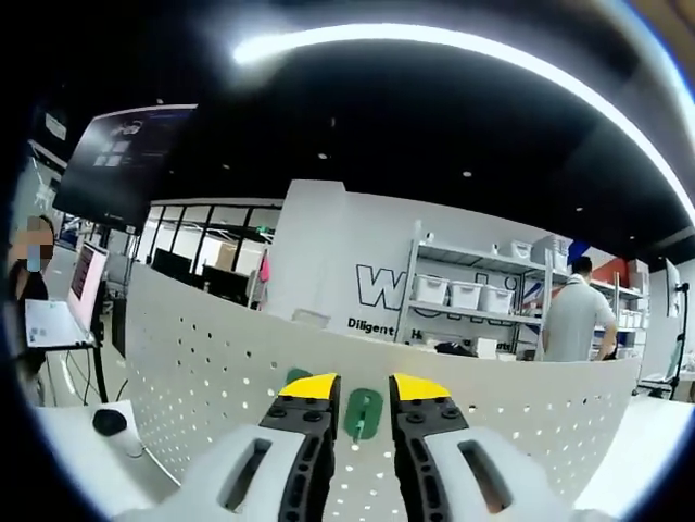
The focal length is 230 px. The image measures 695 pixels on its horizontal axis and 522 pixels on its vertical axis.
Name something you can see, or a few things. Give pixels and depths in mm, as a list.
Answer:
- plate [217, 370]: 168 mm

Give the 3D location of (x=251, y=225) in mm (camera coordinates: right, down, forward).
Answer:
(-1957, -734, 3721)

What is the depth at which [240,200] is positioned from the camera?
3.855m

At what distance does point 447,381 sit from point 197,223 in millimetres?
5270

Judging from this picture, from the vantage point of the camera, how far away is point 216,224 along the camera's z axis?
12.615 feet

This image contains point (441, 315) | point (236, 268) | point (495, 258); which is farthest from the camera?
point (236, 268)

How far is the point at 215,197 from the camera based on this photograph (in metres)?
3.868

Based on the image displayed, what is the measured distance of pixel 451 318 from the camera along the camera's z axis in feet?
7.380

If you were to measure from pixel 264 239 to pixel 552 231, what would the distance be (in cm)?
458.4

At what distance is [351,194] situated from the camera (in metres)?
2.940

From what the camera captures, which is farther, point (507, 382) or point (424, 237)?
point (424, 237)

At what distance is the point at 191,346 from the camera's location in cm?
17.8

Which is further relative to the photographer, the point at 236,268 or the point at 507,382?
the point at 236,268

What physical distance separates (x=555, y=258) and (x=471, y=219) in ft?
3.957

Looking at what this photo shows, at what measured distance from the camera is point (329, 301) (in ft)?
8.584

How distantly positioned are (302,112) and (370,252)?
1801 millimetres

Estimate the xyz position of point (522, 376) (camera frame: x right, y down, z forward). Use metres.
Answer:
(0.121, 0.082, 0.126)

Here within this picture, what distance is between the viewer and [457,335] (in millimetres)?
2204
